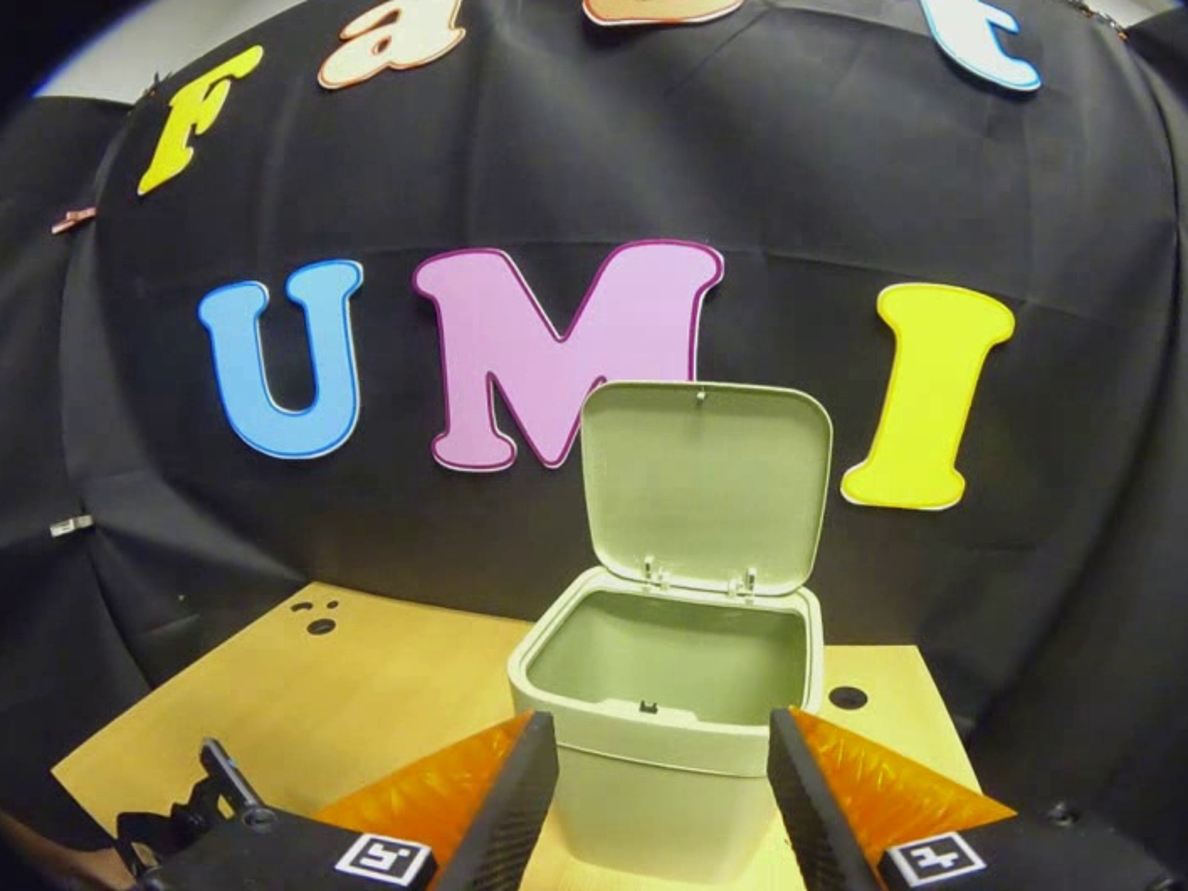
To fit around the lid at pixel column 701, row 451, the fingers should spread 7.4 inches.
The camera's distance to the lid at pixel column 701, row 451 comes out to 15.6 inches.
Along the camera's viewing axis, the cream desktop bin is 19.6 inches out.
